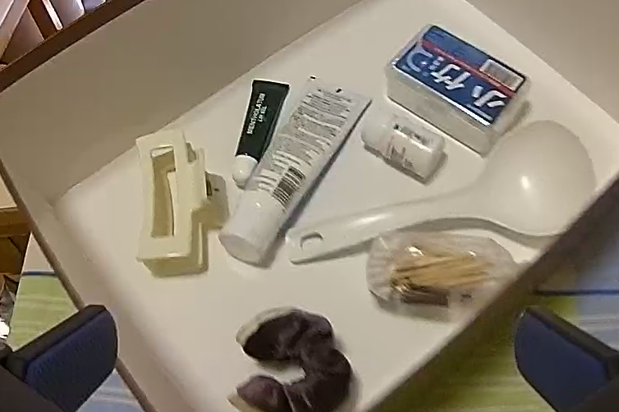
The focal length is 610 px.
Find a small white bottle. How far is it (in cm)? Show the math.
Pixel: (414, 148)
Endpoints: (364, 122), (441, 162)
Size in pixels = √((441 − 364)² + (162 − 122)²) = 87 px
Real size ≈ 5.2 cm
Depth = focal length × real size ÷ size in pixels = 610 × 5.2 ÷ 87 = 36.5 cm
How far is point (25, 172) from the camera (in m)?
0.333
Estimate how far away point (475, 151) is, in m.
0.373
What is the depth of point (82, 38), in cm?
30.5
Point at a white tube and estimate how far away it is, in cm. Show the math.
Pixel: (327, 112)
Endpoints: (264, 154), (313, 186)
Size in pixels = √((313 − 264)² + (186 − 154)²) = 59 px
Real size ≈ 3.4 cm
Depth = focal length × real size ÷ size in pixels = 610 × 3.4 ÷ 59 = 35.2 cm
